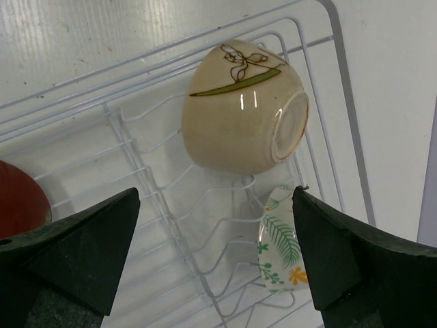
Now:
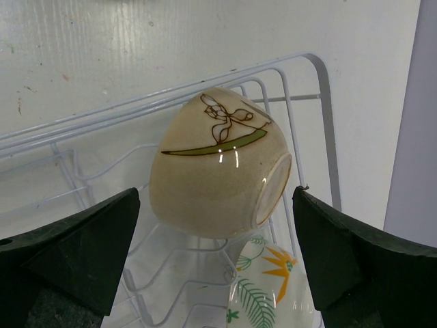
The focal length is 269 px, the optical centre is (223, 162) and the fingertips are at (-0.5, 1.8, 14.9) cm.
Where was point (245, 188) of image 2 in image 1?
[262, 120]
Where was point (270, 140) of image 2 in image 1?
[284, 78]
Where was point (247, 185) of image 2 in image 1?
[264, 117]
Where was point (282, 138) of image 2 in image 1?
[297, 78]
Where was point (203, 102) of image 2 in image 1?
[222, 50]
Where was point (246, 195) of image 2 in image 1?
[263, 127]
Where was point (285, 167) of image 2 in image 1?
[303, 107]
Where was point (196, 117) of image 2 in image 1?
[217, 62]
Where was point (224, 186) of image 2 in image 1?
[244, 119]
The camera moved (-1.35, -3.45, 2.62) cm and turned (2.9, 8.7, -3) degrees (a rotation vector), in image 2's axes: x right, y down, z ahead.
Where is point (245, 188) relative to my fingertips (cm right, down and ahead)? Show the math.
Same point in image 1: (262, 120)
Lens distortion: small
Without the rotation = (262, 120) rotated by (-2.9, -8.7, 3) degrees = (223, 135)
Disparity in y = 135 - 188 = -53 px
Pixels from centre = 135 - 162 = -27 px
Depth = (focal length * move down - pixels from centre * move ahead) / disparity = (269 * (-3.45) - (-27) * 2.62) / (-53) = (-928.05 - (-70.74)) / (-53) = -857.31 / (-53) = 16.2 cm
Right of the camera = (x - centre x) * depth / focal length = (245 - 223) * 16.2 / 269 = 1.3 cm
Down from the camera = (y - centre y) * depth / focal length = (188 - 162) * 16.2 / 269 = 1.6 cm
Offset = (right, down, depth) - fingertips = (1.3, 1.6, 16.2) - (-0.5, 1.8, 14.9) = (1.8, -0.2, 1.3) cm
Between the fingers? maybe
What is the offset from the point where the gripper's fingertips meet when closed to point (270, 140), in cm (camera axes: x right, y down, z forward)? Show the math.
Same point in image 1: (284, 78)
Lens distortion: small
Without the rotation = (284, 78) rotated by (-2.9, -8.7, 3) degrees = (245, 97)
Disparity in y = 97 - 140 = -43 px
Pixels from centre = 97 - 162 = -65 px
Depth = (focal length * move down - pixels from centre * move ahead) / disparity = (269 * (-3.45) - (-65) * 2.62) / (-43) = (-928.05 - (-170.3)) / (-43) = -757.75 / (-43) = 17.6 cm
Right of the camera = (x - centre x) * depth / focal length = (270 - 223) * 17.6 / 269 = 3.1 cm
Down from the camera = (y - centre y) * depth / focal length = (140 - 162) * 17.6 / 269 = -1.4 cm
Offset = (right, down, depth) - fingertips = (3.1, -1.4, 17.6) - (-0.5, 1.8, 14.9) = (3.6, -3.2, 2.7) cm
Between the fingers? no
